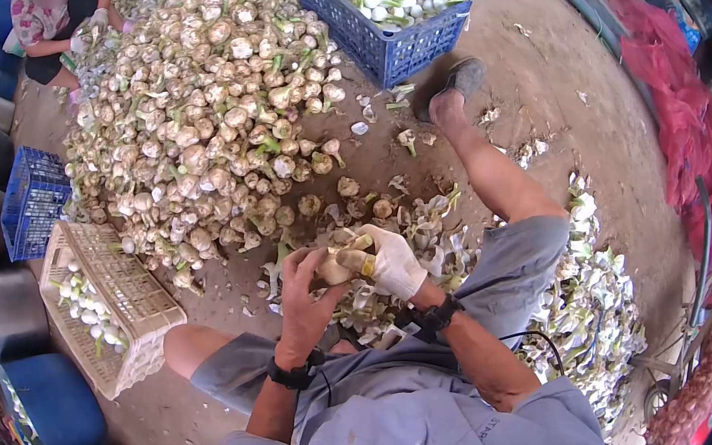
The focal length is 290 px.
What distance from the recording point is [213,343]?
0.45 meters

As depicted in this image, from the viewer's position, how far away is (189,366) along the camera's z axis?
422 millimetres

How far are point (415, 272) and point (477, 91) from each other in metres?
0.68

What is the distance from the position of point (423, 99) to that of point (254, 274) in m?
0.68

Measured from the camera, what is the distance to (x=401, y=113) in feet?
2.48

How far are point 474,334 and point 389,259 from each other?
162mm

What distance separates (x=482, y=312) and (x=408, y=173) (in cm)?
42.1

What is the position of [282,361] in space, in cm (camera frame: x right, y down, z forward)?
(-9.9, 19.7, 36.5)

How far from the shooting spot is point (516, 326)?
16.86 inches

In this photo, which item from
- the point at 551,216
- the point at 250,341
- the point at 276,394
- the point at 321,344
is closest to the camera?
the point at 276,394

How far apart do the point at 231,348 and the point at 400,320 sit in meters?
0.31

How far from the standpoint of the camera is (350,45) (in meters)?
0.72

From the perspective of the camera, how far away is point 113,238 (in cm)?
75.9

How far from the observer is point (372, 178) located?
759 mm

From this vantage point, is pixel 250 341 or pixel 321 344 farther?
pixel 321 344

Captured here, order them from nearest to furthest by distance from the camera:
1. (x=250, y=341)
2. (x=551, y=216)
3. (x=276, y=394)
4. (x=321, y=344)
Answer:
(x=276, y=394) → (x=551, y=216) → (x=250, y=341) → (x=321, y=344)

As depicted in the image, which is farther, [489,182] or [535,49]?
[535,49]

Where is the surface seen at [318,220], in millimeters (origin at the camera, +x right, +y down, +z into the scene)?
(-97, -6, 759)

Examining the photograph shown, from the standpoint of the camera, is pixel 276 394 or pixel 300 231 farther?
pixel 300 231

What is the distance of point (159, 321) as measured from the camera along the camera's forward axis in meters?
0.66

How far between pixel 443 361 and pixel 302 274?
31.6cm

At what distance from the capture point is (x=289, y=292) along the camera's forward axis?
0.37 metres

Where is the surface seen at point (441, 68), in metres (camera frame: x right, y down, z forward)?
(0.264, -0.450, 0.747)
